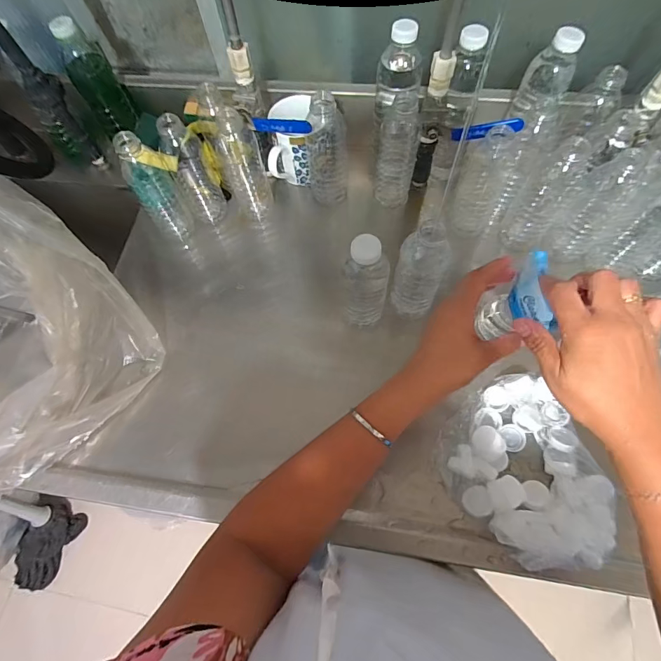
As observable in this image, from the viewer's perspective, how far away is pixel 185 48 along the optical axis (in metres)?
0.701

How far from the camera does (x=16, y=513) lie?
1.188 m

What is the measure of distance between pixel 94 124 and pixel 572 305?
2.513ft

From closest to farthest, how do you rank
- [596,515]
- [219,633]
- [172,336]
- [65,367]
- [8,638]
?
1. [219,633]
2. [596,515]
3. [65,367]
4. [172,336]
5. [8,638]

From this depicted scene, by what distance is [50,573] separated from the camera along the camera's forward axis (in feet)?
4.120

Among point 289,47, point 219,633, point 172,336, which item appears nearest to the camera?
point 219,633

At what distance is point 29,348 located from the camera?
1.781ft

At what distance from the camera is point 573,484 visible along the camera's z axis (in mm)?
447

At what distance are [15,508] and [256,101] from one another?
1348 millimetres

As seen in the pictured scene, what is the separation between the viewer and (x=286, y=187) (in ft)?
2.255

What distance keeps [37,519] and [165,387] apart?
1.112m

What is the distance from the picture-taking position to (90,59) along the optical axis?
0.573 metres

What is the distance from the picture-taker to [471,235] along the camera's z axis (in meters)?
0.621

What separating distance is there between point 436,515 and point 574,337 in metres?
0.263

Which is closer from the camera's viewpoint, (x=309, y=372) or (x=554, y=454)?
(x=554, y=454)

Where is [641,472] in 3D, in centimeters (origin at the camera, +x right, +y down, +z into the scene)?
(22.2, 10.2, 29.0)

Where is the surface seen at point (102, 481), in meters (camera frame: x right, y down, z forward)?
(-0.289, 0.191, 0.504)

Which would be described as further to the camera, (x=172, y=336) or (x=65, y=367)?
(x=172, y=336)

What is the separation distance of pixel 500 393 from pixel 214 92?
1.774 feet

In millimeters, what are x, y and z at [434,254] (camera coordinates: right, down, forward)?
(114, -83, 439)

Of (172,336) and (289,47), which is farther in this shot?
(289,47)

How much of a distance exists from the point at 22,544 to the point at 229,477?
1.217 m

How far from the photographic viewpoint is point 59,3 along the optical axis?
22.48 inches
